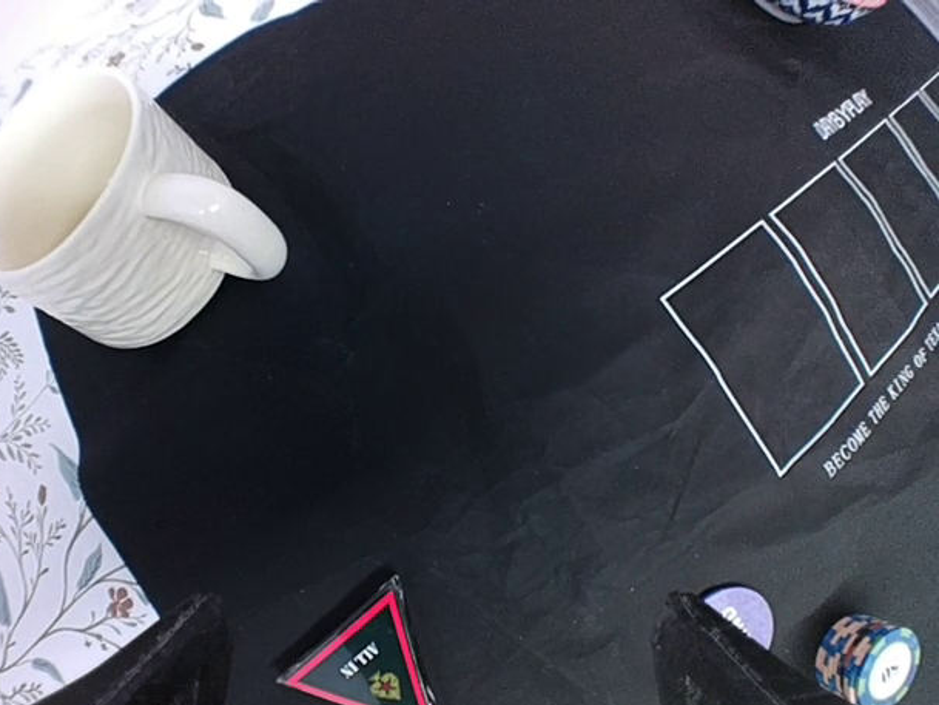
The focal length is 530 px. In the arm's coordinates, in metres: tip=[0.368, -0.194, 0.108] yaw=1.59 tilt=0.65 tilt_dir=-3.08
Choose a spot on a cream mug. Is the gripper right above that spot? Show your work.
Cream mug: at (104, 219)
Going straight down, the gripper lands at: (452, 553)
Gap right in the picture ≈ -0.109 m
Gap up in the picture ≈ 0.105 m
Picture right, in the arm's axes = (cos(yaw), sin(yaw)) = (cos(1.59), sin(1.59)) = (-0.019, 1.000)
Picture up, in the arm's axes = (-sin(yaw), cos(yaw)) = (-1.000, -0.019)
Move = gap right × picture right + gap up × picture up = -0.109 × (-0.019, 1.000) + 0.105 × (-1.000, -0.019) = (-0.103, -0.111) m
New position = tip + move = (0.368, -0.194) + (-0.103, -0.111) = (0.265, -0.305) m
Distance to move = √((-0.103)² + (-0.111)²) = 0.151 m
Lined up (within 0.02 m)? 0.151 ≥ 0.02, so no
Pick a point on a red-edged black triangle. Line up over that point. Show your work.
Red-edged black triangle: at (361, 670)
Going straight down, the gripper lands at: (452, 553)
Gap right in the picture ≈ -0.035 m
Gap up in the picture ≈ -0.047 m
Picture right, in the arm's axes = (cos(yaw), sin(yaw)) = (cos(1.59), sin(1.59)) = (-0.019, 1.000)
Picture up, in the arm's axes = (-sin(yaw), cos(yaw)) = (-1.000, -0.019)
Move = gap right × picture right + gap up × picture up = -0.035 × (-0.019, 1.000) + (-0.047) × (-1.000, -0.019) = (0.048, -0.034) m
New position = tip + move = (0.368, -0.194) + (0.048, -0.034) = (0.416, -0.228) m
Distance to move = √(0.048² + (-0.034)²) = 0.059 m
Already lined up (within 0.02 m)? 0.059 ≥ 0.02, so no
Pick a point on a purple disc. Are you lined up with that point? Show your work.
Purple disc: at (742, 605)
Going straight down, the gripper lands at: (452, 553)
Gap right in the picture ≈ 0.122 m
Gap up in the picture ≈ -0.031 m
Picture right, in the arm's axes = (cos(yaw), sin(yaw)) = (cos(1.59), sin(1.59)) = (-0.019, 1.000)
Picture up, in the arm's axes = (-sin(yaw), cos(yaw)) = (-1.000, -0.019)
Move = gap right × picture right + gap up × picture up = 0.122 × (-0.019, 1.000) + (-0.031) × (-1.000, -0.019) = (0.029, 0.123) m
New position = tip + move = (0.368, -0.194) + (0.029, 0.123) = (0.397, -0.071) m
Distance to move = √(0.029² + 0.123²) = 0.126 m
Lined up (within 0.02 m)? 0.126 ≥ 0.02, so no
